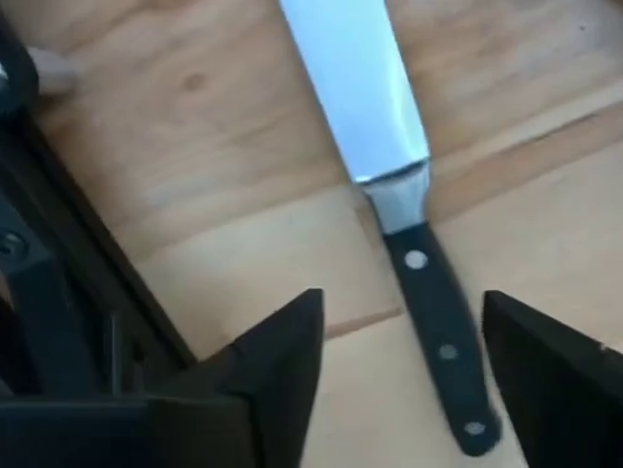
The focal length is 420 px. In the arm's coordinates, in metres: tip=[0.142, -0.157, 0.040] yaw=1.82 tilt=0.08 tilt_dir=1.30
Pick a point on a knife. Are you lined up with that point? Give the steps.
Knife: pixel (340, 27)
Going straight down, the gripper lands at: (382, 245)
Error right in the image ≈ -0.014 m
Error up in the image ≈ 0.070 m
Image right, in the arm's axes = (cos(yaw), sin(yaw)) = (cos(1.82), sin(1.82)) = (-0.247, 0.969)
Image up, in the arm's axes = (-sin(yaw), cos(yaw)) = (-0.969, -0.247)
Move = error right * image right + error up * image up = -0.014 * (-0.247, 0.969) + 0.070 * (-0.969, -0.247) = (-0.064, -0.031) m
Target = tip + move = (0.142, -0.157) + (-0.064, -0.031) = (0.078, -0.188) m
Length of the move = sqrt((-0.064)^2 + (-0.031)^2) = 0.071 m
Lined up (within 0.02 m)? 0.071 >= 0.02, so no
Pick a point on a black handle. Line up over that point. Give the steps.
Black handle: pixel (435, 299)
Going straight down, the gripper lands at: (382, 245)
Error right in the image ≈ 0.020 m
Error up in the image ≈ -0.023 m
Image right, in the arm's axes = (cos(yaw), sin(yaw)) = (cos(1.82), sin(1.82)) = (-0.247, 0.969)
Image up, in the arm's axes = (-sin(yaw), cos(yaw)) = (-0.969, -0.247)
Move = error right * image right + error up * image up = 0.020 * (-0.247, 0.969) + (-0.023) * (-0.969, -0.247) = (0.017, 0.025) m
Target = tip + move = (0.142, -0.157) + (0.017, 0.025) = (0.159, -0.132) m
Length of the move = sqrt(0.017^2 + 0.025^2) = 0.030 m
Lined up before moving (within 0.02 m)? 0.030 >= 0.02, so no
